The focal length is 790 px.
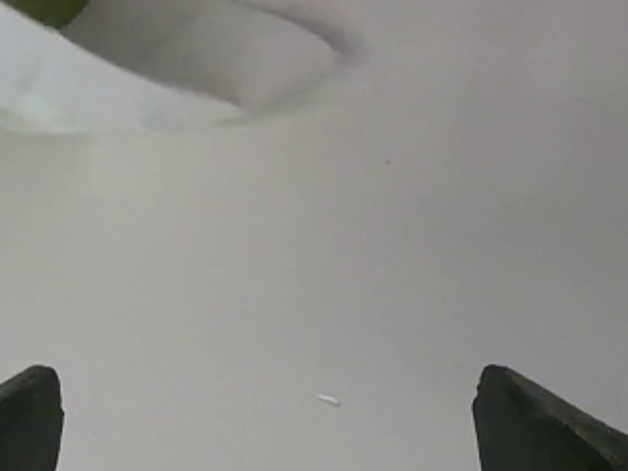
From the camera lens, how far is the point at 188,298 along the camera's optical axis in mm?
376

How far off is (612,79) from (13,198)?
0.311m

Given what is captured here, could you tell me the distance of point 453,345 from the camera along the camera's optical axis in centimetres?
33.4

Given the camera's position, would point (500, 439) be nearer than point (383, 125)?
Yes

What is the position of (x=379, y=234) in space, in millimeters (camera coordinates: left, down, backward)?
(-30, 0, -362)

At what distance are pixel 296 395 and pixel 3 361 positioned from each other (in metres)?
0.159

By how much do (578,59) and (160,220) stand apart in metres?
0.213

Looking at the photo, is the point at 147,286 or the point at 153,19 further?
the point at 153,19

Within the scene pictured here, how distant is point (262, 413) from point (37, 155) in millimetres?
203

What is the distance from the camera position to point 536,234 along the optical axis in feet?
1.124

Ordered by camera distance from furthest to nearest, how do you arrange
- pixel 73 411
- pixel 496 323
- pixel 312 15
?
1. pixel 312 15
2. pixel 73 411
3. pixel 496 323

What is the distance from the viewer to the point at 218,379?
35.6cm

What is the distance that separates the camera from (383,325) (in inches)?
13.59

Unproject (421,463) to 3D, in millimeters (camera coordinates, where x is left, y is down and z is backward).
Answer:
(-44, 94, -318)

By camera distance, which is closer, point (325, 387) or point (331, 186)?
point (325, 387)

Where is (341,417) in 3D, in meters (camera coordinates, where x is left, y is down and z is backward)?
(-0.012, 0.078, -0.334)

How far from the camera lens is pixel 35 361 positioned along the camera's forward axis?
38.7 centimetres

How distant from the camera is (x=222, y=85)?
16.48 inches

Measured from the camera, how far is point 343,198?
37.4 cm

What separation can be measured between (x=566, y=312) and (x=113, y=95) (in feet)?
0.760

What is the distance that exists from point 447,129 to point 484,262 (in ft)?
0.224

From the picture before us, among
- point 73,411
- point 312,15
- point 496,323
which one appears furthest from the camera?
point 312,15

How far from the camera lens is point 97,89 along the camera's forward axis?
375mm
